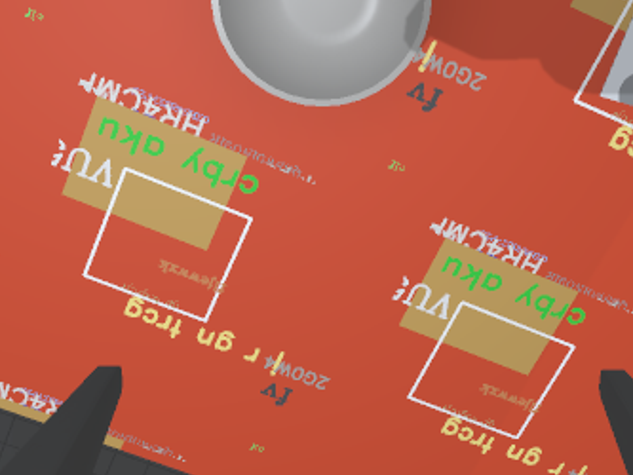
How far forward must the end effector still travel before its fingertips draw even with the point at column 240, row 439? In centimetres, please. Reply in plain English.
In the pointing direction, the distance still to close between the jaws and the point at column 240, row 439 is 23.8 cm.
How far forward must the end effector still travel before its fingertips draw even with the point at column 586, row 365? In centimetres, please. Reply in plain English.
In the pointing direction, the distance still to close between the jaws and the point at column 586, row 365 is 24.2 cm.
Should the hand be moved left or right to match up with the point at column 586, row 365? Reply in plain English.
Relative to the gripper, the point at column 586, row 365 is on the right.
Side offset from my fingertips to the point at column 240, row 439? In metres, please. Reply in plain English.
Relative to the jaws, the side-to-side position of the point at column 240, row 439 is 0.064 m to the left.
